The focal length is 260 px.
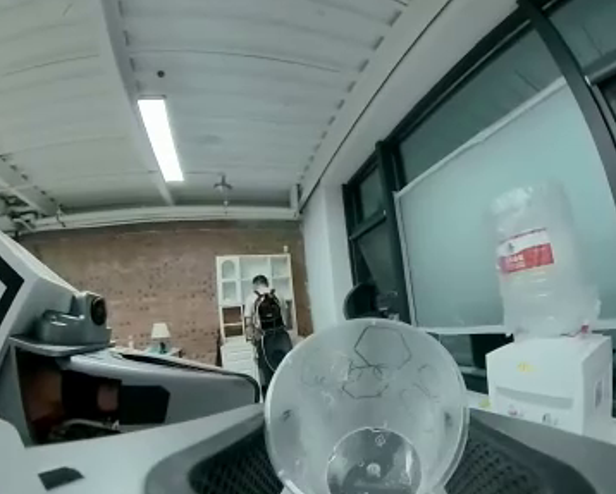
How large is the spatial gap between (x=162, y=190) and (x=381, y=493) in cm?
383.0

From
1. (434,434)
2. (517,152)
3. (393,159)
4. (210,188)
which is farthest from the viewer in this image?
(210,188)

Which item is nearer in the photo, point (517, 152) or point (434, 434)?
point (434, 434)

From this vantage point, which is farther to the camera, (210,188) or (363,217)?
(210,188)

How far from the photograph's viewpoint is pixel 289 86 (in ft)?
7.09

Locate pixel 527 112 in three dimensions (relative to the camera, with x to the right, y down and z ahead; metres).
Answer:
(1.131, -0.797, 1.044)

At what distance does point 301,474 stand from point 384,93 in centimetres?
231.2

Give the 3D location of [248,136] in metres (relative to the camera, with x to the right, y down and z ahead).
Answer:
(-0.654, -1.171, 2.786)

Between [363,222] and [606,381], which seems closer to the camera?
[606,381]

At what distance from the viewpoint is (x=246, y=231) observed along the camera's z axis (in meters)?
4.01

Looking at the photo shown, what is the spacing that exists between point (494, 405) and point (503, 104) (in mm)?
1689

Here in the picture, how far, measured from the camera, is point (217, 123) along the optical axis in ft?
8.24

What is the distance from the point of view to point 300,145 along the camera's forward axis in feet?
9.85

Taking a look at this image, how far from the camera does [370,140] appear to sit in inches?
97.84

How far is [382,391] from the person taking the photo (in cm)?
8.1

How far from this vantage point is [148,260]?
3.61 meters

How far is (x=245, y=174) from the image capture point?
3.52 m

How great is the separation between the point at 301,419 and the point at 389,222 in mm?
2364

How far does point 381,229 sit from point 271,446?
2682 millimetres

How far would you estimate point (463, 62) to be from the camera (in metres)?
1.44

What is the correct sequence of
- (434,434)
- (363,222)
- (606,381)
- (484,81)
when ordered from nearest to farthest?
(434,434)
(606,381)
(484,81)
(363,222)

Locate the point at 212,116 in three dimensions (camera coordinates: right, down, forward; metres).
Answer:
(-0.928, -1.233, 2.412)

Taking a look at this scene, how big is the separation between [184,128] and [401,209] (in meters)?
2.24
